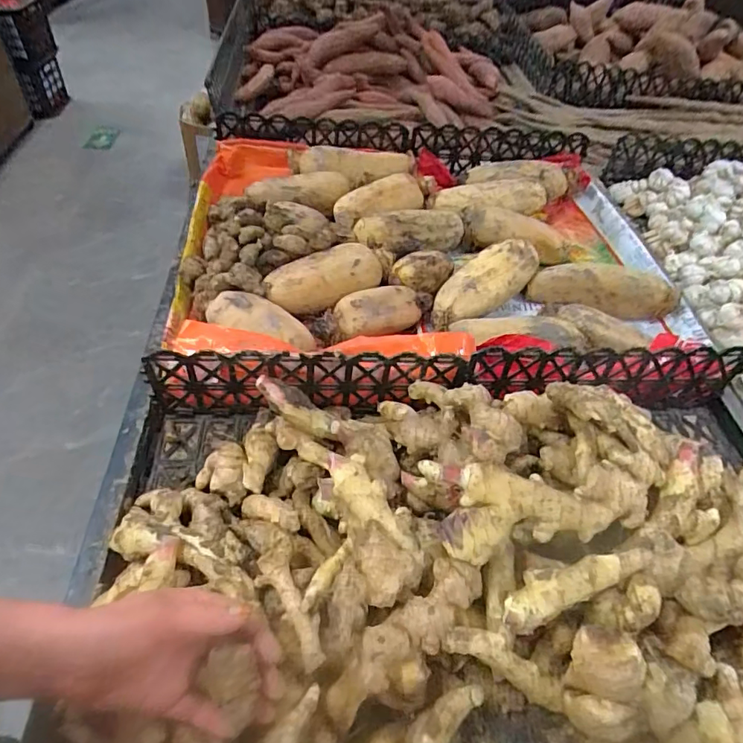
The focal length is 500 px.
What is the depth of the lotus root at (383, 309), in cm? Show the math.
Endpoints: (334, 320), (420, 303)
Real size ~ 12.7 cm
Size in pixels = sqrt((420 - 334)**2 + (320 - 303)**2) = 88 px
Depth = focal length * real size / size in pixels = 500 * 12.7 / 88 = 72.2 cm
